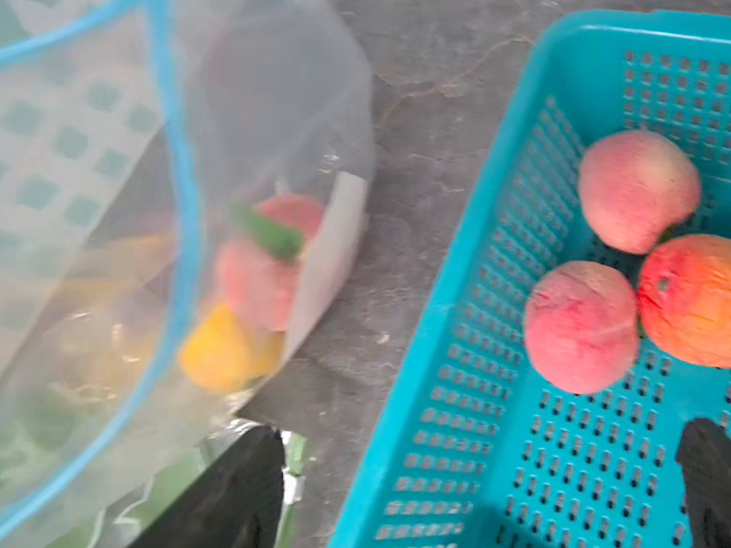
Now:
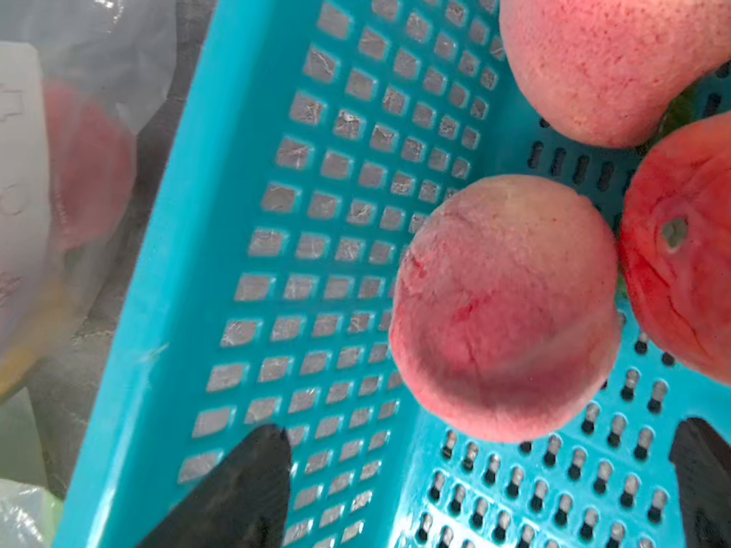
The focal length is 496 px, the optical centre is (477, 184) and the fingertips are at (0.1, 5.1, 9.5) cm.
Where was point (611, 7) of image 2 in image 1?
[634, 187]
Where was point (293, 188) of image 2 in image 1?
[495, 251]
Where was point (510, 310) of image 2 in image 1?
[592, 309]
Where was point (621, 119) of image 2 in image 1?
[638, 236]
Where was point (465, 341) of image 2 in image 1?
[572, 319]
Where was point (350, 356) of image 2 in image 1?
[499, 345]
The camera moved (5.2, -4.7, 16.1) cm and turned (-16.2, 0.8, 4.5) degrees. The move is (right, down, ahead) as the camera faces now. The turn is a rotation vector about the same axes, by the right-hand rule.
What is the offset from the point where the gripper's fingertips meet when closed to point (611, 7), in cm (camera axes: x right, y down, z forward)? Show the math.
Match in image 1: (634, 187)
Lens distortion: small, but non-square pixels can throw off triangulation
Depth by eye ≈ 12.5 cm
Right of the camera ≈ 3.4 cm
Down from the camera ≈ -4.2 cm
From the fingertips = (right, down, depth) - fingertips = (3.4, -4.2, 12.5) - (0.1, 5.1, 9.5) = (3.3, -9.3, 3.0) cm
Between the fingers? no
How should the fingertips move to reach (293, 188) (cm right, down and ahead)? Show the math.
Match in image 1: (495, 251)
Lens distortion: small
With the camera's turn undone = (495, 251) rotated by (16.2, -0.8, -4.5) degrees = (488, 109)
Disparity in x = 488 - 293 = 195 px
Pixels from centre = 488 - 477 = 11 px
Depth = (focal length · move right - pixels from centre · move ahead) / disparity = (496 · 5.2 - 11 · 16.1) / 195 = (2579.2 - 177.1) / 195 = 2402.1 / 195 = 12.3 cm
Right of the camera = (x - centre x) · depth / focal length = (293 - 477) · 12.3 / 496 = -4.6 cm
Down from the camera = (y - centre y) · depth / focal length = (188 - 184) · 12.3 / 496 = 0.1 cm
From the fingertips = (right, down, depth) - fingertips = (-4.6, 0.1, 12.3) - (0.1, 5.1, 9.5) = (-4.7, -5.0, 2.8) cm
Between the fingers? no
